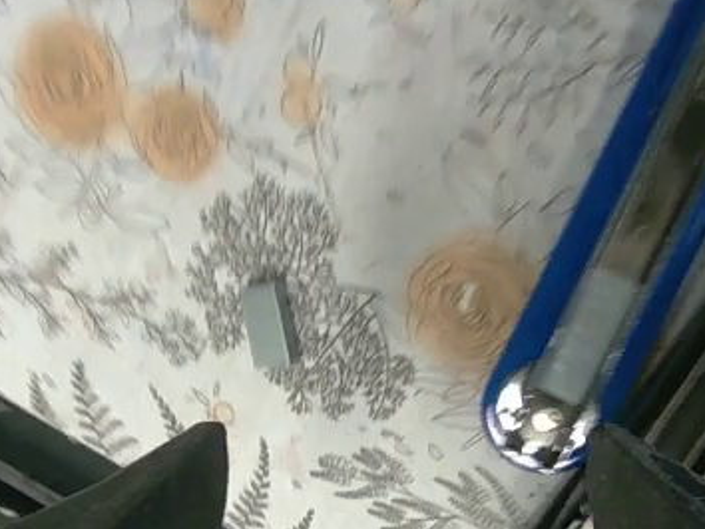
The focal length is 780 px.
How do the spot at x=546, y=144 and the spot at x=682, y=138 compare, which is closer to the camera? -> the spot at x=682, y=138
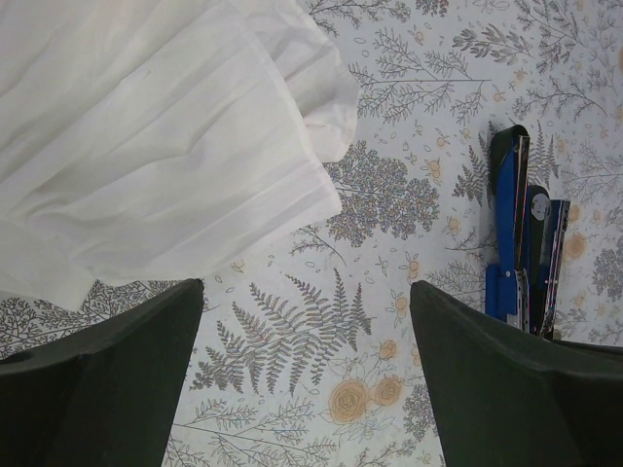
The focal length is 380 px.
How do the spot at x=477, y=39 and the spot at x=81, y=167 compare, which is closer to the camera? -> the spot at x=81, y=167
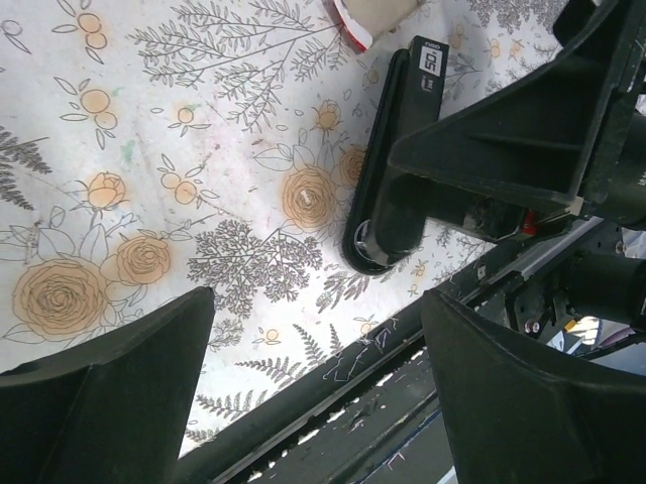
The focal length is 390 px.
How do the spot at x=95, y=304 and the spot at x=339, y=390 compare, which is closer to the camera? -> the spot at x=95, y=304
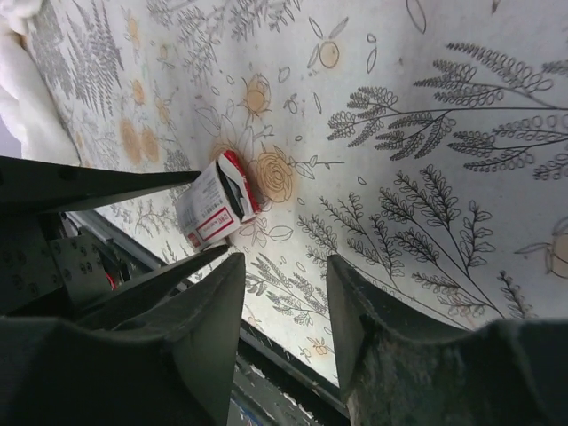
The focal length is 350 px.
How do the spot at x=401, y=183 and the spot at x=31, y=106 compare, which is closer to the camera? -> the spot at x=401, y=183
